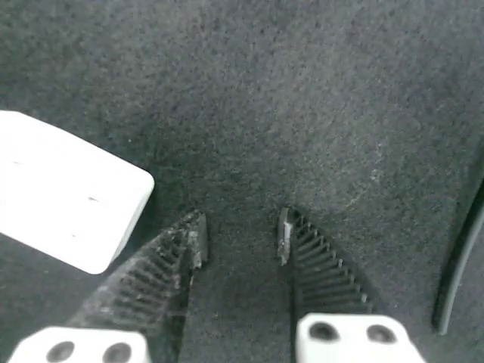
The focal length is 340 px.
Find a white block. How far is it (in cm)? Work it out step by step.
Position in the image: (69, 201)
Edge pixels: (32, 246), (81, 139)
Size in the image = √((81 - 32)² + (246 - 139)²) = 118 px
Real size ≈ 3.3 cm
Depth = focal length × real size / size in the image = 340 × 3.3 / 118 = 9.5 cm
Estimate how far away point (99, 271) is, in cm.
9.8
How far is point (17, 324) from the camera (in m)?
0.12
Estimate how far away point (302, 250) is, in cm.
10.3
